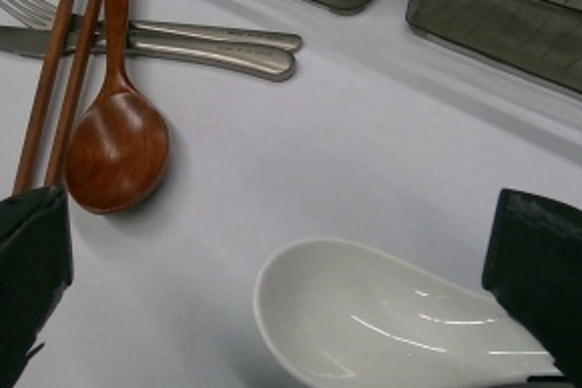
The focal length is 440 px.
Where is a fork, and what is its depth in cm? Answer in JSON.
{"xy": [209, 29], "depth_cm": 22.8}
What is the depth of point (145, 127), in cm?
17.3
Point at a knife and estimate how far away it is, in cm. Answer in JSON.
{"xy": [9, 37], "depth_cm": 25.7}
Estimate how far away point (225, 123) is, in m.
0.187
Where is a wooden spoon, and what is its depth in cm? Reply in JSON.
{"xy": [117, 145], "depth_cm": 16.8}
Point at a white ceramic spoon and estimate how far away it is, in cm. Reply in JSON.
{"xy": [370, 326], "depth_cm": 11.7}
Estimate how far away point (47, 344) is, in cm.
13.7
